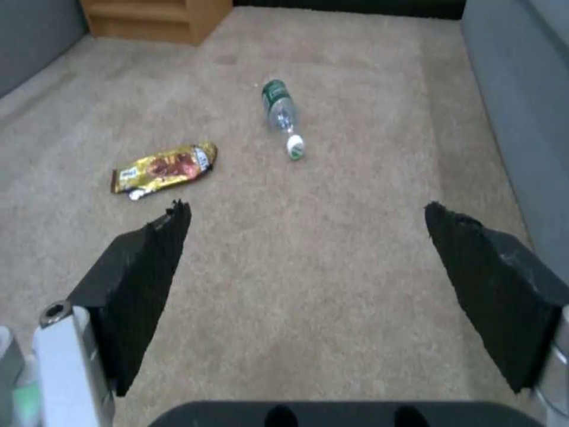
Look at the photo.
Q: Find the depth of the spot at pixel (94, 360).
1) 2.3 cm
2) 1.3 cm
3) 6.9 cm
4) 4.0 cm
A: 3) 6.9 cm
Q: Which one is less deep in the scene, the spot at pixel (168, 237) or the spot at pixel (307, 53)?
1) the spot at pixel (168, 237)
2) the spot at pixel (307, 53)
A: 1) the spot at pixel (168, 237)
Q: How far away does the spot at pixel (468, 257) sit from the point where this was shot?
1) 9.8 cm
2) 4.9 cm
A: 1) 9.8 cm
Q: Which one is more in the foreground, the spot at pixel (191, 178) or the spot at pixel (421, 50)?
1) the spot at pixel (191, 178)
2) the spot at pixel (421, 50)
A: 1) the spot at pixel (191, 178)
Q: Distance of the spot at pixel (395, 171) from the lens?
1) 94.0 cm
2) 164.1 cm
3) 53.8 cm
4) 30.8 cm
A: 3) 53.8 cm
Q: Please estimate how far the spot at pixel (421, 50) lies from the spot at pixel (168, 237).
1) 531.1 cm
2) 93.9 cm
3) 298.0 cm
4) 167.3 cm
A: 2) 93.9 cm
